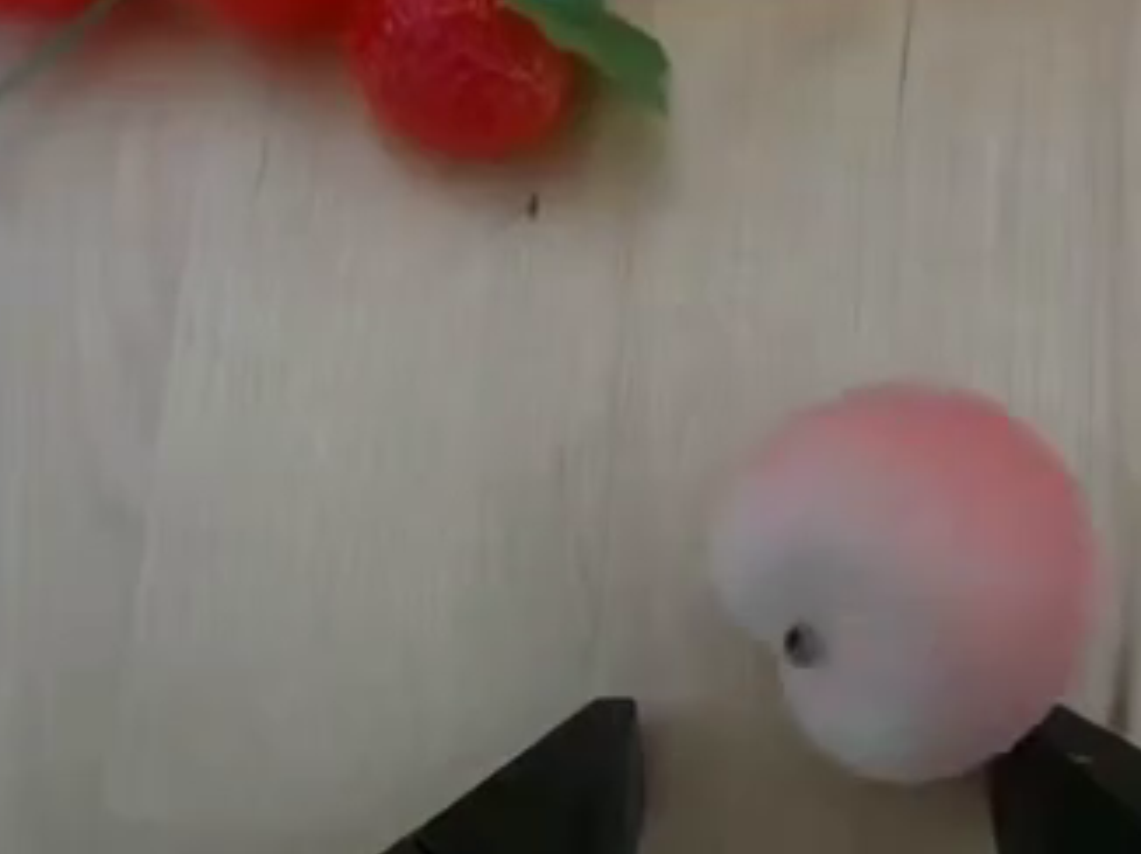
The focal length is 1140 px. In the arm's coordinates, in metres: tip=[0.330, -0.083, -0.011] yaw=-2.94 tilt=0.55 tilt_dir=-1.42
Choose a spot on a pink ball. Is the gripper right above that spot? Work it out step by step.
Pink ball: pixel (901, 540)
Where the gripper would land: (787, 752)
Error right in the picture ~ 0.006 m
Error up in the picture ~ 0.015 m
Picture right, in the arm's axes = (cos(yaw), sin(yaw)) = (cos(-2.94), sin(-2.94)) = (-0.980, -0.200)
Picture up, in the arm's axes = (-sin(yaw), cos(yaw)) = (0.200, -0.980)
Move = error right * picture right + error up * picture up = 0.006 * (-0.980, -0.200) + 0.015 * (0.200, -0.980) = (-0.003, -0.016) m
Target = tip + move = (0.330, -0.083) + (-0.003, -0.016) = (0.327, -0.099) m
Distance to move = sqrt((-0.003)**2 + (-0.016)**2) = 0.016 m
Lined up (within 0.02 m)? 0.016 < 0.02, so yes
